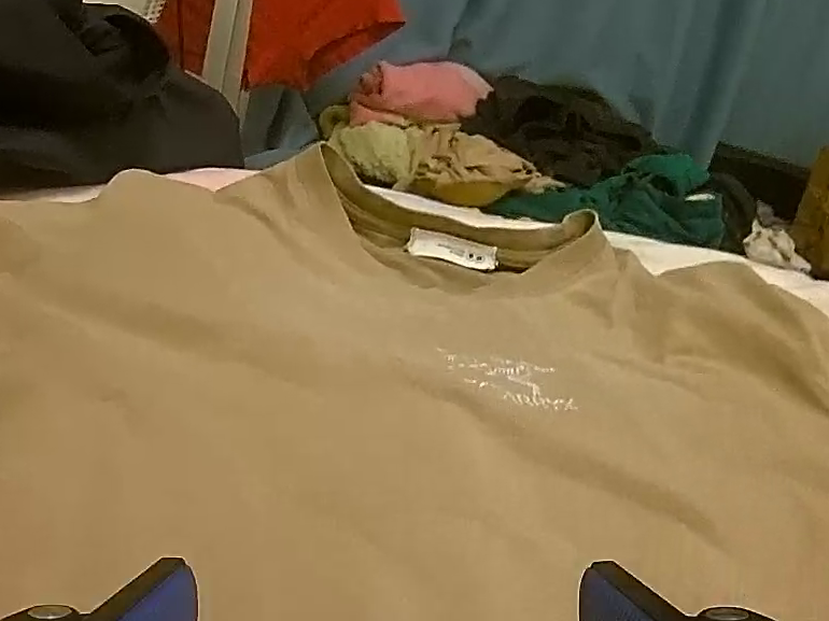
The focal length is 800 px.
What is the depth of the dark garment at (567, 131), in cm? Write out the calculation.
Actual size ≈ 26.7 cm
Opposite edges: (494, 91), (627, 165)
Size in the image = sqrt((627 - 494)^2 + (165 - 91)^2) = 152 px
Distance from the camera = focal length * actual size / size in the image = 800 * 26.7 / 152 = 140.5 cm
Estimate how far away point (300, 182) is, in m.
0.50
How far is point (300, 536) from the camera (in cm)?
25.6
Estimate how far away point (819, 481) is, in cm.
36.6
